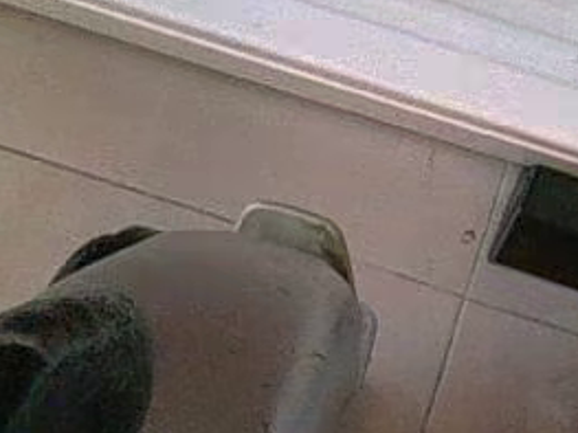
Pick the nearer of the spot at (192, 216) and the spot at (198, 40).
the spot at (198, 40)
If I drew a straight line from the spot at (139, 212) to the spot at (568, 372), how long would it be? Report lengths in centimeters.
~30.0 centimetres
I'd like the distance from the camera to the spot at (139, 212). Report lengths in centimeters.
~57.7 centimetres
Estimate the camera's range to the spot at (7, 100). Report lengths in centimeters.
~58.1 centimetres
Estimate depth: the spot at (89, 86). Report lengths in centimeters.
~57.2 centimetres
